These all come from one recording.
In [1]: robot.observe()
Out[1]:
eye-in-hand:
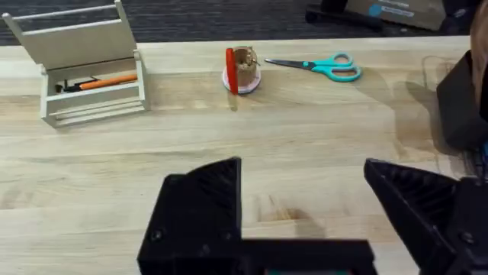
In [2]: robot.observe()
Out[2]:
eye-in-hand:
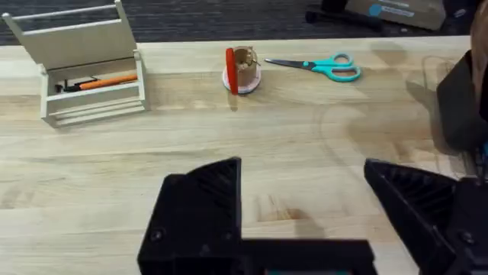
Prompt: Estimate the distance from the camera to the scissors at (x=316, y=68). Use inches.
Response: roughly 23.8 in

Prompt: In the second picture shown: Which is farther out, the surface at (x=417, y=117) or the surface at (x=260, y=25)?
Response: the surface at (x=260, y=25)

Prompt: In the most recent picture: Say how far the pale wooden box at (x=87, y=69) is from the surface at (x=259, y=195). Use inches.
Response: roughly 16.6 in

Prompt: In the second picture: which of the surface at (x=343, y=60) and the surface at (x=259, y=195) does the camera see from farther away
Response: the surface at (x=343, y=60)

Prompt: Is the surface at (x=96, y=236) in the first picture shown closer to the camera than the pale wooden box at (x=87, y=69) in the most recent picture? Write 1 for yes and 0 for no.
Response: 1

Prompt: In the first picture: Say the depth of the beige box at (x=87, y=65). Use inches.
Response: roughly 21.6 in

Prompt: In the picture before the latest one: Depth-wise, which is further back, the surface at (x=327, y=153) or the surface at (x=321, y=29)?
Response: the surface at (x=321, y=29)

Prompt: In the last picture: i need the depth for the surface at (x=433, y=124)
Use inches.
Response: roughly 22.3 in

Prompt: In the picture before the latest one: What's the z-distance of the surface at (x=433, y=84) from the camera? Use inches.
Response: roughly 24.0 in

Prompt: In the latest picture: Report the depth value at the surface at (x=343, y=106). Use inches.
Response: roughly 22.8 in

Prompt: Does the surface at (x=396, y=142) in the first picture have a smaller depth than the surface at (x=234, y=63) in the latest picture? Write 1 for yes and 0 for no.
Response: 0

